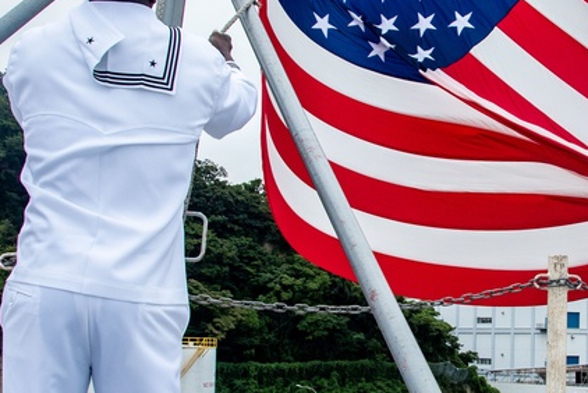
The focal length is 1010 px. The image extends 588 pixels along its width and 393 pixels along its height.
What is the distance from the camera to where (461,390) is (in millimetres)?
38195

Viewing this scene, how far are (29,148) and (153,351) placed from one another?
0.50 m

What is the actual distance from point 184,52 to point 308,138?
35 cm

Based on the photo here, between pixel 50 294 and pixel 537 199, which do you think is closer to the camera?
pixel 50 294

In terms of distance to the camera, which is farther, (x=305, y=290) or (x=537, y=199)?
(x=305, y=290)

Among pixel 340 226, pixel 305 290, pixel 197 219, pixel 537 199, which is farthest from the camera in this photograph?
pixel 305 290

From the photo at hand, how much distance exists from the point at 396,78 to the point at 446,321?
41.1 m

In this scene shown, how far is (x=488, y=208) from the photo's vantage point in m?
3.64

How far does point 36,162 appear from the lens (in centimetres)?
214

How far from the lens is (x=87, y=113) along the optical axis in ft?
6.96

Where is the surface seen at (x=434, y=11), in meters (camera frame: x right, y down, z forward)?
(0.50, -0.66, 3.62)

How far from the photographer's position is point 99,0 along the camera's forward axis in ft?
7.33

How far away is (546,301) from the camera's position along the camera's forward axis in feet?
9.81

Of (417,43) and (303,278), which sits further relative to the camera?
(303,278)

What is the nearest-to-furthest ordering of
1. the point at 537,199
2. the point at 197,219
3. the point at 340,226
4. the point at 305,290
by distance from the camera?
the point at 340,226, the point at 197,219, the point at 537,199, the point at 305,290

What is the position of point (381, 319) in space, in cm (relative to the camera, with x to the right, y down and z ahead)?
(16, 23, 183)

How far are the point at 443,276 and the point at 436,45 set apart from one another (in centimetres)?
85

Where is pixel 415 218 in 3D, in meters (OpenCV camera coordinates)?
(0.45, 0.08, 3.73)

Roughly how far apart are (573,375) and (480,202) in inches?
1634

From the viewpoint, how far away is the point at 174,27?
2.33m

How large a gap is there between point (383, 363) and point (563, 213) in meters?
35.8

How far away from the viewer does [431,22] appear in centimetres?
362

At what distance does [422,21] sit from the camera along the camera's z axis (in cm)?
362
